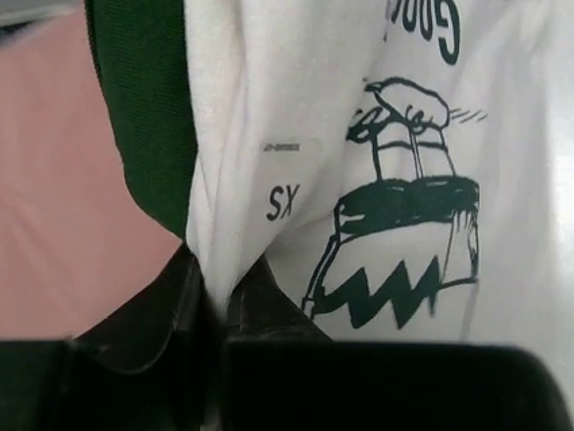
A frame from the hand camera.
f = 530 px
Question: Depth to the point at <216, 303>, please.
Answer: around 0.110 metres

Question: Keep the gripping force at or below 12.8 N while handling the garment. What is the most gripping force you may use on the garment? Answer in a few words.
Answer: 12.8 N

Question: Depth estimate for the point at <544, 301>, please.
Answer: around 0.301 metres

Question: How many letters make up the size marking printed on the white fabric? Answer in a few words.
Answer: Two letters

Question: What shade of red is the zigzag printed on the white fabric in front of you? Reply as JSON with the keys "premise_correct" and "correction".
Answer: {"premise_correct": false, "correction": "The zigzag is dark green, not red."}

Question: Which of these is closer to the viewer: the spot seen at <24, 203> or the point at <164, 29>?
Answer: the point at <164, 29>

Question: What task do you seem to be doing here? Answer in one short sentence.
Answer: I seem to be handling a white garment with my gripper.

